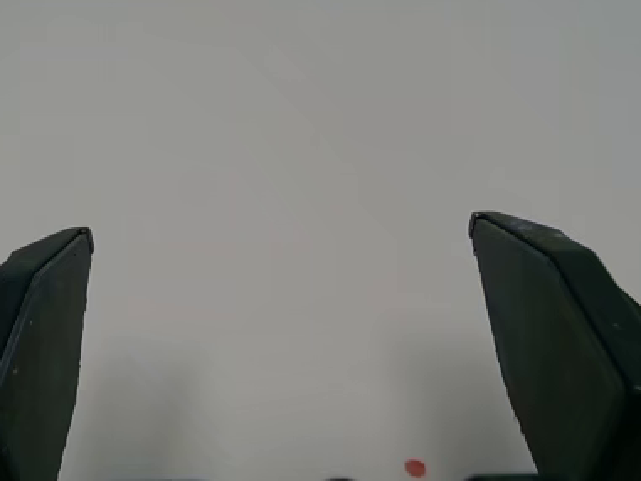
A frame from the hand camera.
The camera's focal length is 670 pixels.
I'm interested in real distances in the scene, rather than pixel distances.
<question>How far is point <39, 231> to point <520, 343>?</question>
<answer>15.9 centimeters</answer>
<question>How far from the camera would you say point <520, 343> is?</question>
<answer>11.1 centimeters</answer>
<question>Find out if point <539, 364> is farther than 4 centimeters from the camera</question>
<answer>yep</answer>
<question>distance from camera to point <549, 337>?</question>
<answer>10.1 centimeters</answer>
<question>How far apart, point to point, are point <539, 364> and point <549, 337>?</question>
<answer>0.5 centimeters</answer>
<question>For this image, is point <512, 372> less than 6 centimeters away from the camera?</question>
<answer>nope</answer>
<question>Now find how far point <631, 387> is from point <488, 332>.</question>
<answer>10.6 centimeters</answer>
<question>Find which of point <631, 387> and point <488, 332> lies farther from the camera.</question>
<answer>point <488, 332></answer>
